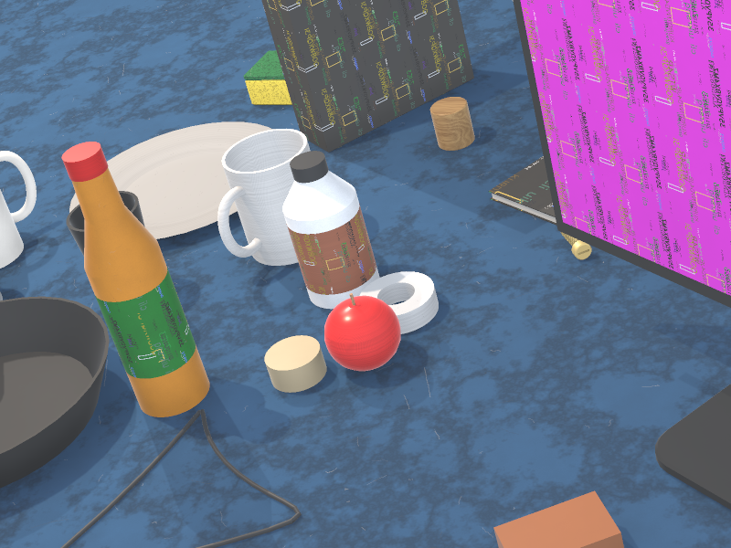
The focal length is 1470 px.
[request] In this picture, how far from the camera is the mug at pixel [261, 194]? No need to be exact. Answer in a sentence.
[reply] The distance between the lens and the mug at pixel [261, 194] is 1.3 m.
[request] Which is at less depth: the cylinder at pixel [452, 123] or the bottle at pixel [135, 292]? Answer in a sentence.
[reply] In the depth comparison of the cylinder at pixel [452, 123] and the bottle at pixel [135, 292], the closer one is the bottle.
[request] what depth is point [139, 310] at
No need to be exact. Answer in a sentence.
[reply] Point [139, 310] lies at roughly 1.1 m from the camera.
